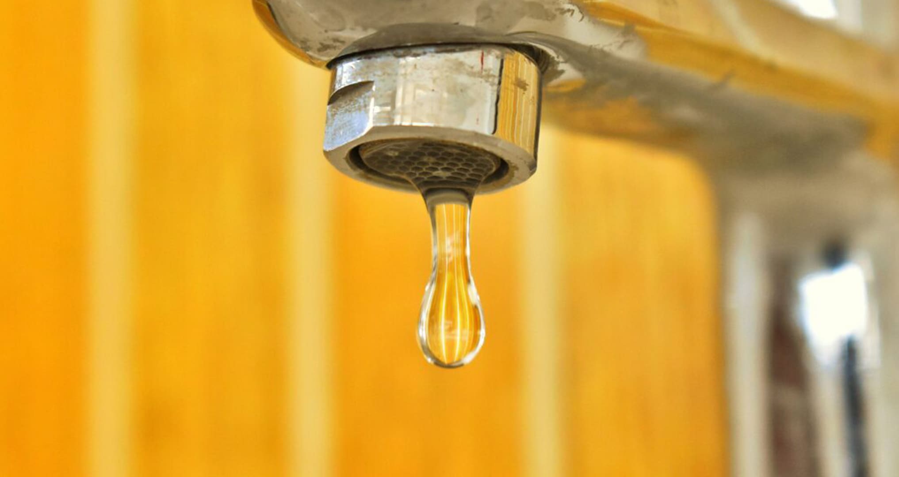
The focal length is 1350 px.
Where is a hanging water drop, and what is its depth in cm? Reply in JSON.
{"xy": [448, 238], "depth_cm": 17.1}
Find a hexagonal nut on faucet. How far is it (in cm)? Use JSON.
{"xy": [434, 117], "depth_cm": 14.5}
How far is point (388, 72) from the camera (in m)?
0.148
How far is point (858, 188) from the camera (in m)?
0.222
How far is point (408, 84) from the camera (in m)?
0.147
